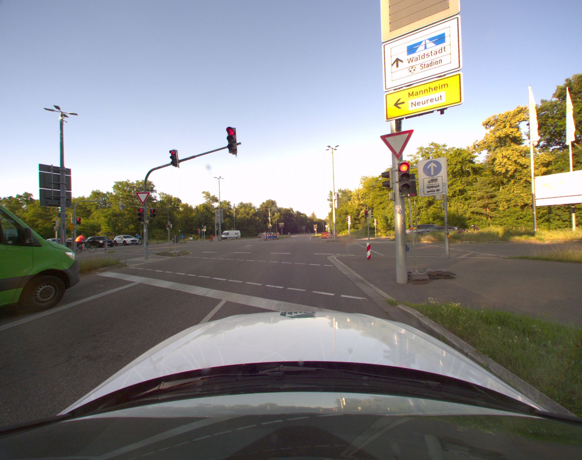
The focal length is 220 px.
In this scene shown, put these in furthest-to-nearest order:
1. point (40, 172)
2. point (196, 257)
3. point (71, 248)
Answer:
point (40, 172), point (196, 257), point (71, 248)

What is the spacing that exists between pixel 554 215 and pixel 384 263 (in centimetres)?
3710

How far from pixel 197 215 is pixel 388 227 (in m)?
53.0

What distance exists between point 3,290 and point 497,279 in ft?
34.5

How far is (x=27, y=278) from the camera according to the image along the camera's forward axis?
13.5 ft

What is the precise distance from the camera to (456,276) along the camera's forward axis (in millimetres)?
6185

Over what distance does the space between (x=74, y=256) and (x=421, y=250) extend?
14.8m

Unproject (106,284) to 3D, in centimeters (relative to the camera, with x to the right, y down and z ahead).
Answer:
(-575, 168, 665)

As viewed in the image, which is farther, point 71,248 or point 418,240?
point 418,240

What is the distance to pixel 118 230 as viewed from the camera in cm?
6331

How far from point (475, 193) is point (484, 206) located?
2863mm

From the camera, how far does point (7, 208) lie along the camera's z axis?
12.9 feet

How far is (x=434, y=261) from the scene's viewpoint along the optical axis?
29.0 feet

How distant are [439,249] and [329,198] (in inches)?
2681

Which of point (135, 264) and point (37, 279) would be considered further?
point (135, 264)

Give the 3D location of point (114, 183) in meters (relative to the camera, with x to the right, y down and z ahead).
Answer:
(-54.09, -13.51, 65.36)

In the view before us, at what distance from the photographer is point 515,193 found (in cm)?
3266

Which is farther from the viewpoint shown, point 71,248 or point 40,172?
point 40,172

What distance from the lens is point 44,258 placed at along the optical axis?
4399mm

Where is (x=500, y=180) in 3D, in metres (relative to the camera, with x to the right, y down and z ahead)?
(36.31, -8.37, 38.56)

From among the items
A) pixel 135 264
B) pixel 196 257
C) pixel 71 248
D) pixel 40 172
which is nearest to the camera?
pixel 71 248

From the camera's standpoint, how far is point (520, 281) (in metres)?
5.31

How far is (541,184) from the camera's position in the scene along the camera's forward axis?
15.7m
